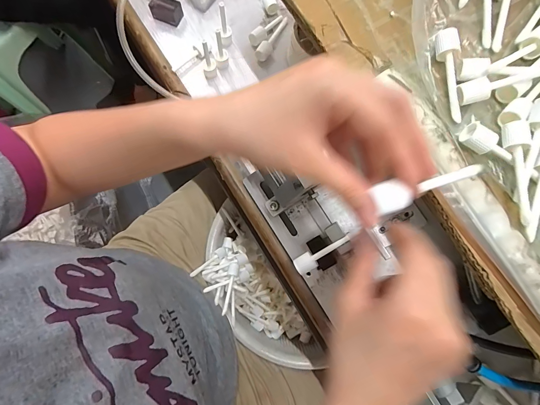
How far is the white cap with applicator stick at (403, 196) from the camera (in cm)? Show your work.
Edge pixels: (374, 202), (483, 166)
Real size ≈ 7.0 cm
Apparent size = sqrt((483 - 374)^2 + (202 - 166)^2) = 115 px
Focal length ≈ 300 px
Depth = focal length * real size / apparent size = 300 * 7.0 / 115 = 18.3 cm
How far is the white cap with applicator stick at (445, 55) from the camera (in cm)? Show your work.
Edge pixels: (454, 27), (456, 123)
Real size ≈ 8.2 cm
Apparent size = sqrt((456 - 454)^2 + (123 - 27)^2) = 96 px
Depth = focal length * real size / apparent size = 300 * 8.2 / 96 = 25.6 cm
